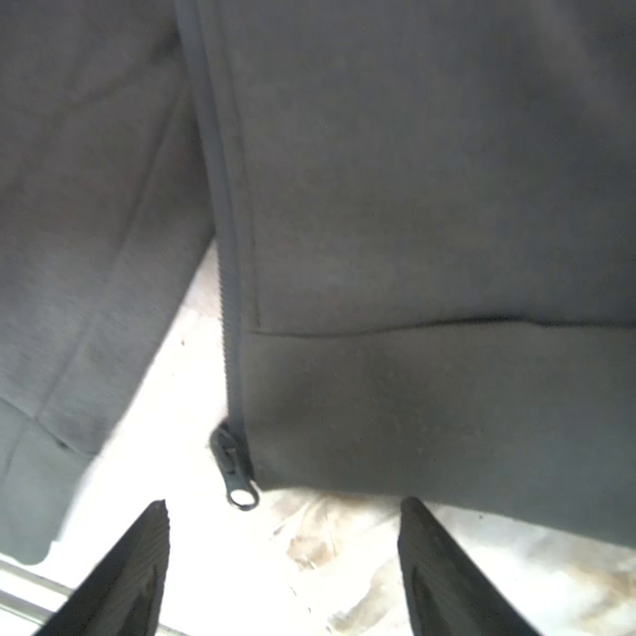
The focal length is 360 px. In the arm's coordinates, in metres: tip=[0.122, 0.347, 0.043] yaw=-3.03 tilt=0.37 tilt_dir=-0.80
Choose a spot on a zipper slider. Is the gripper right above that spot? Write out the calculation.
Zipper slider: at (230, 458)
Spot straight below the gripper: (294, 473)
Error right in the image ≈ -0.022 m
Error up in the image ≈ -0.001 m
Image right, in the arm's axes = (cos(yaw), sin(yaw)) = (cos(-3.03), sin(-3.03)) = (-0.994, -0.111)
Image up, in the arm's axes = (-sin(yaw), cos(yaw)) = (0.111, -0.994)
Move = error right × image right + error up × image up = -0.022 × (-0.994, -0.111) + (-0.001) × (0.111, -0.994) = (0.022, 0.003) m
New position = tip + move = (0.122, 0.347) + (0.022, 0.003) = (0.144, 0.350) m
Length of the move = √(0.022² + 0.003²) = 0.022 m
Lined up (within 0.02 m)? 0.022 ≥ 0.02, so no
